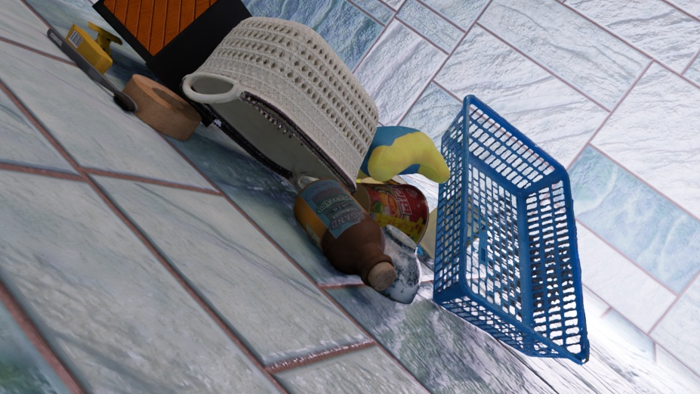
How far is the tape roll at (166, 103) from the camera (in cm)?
81.6
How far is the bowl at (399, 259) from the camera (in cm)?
84.3
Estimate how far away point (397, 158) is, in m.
0.973
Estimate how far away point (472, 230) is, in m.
1.121
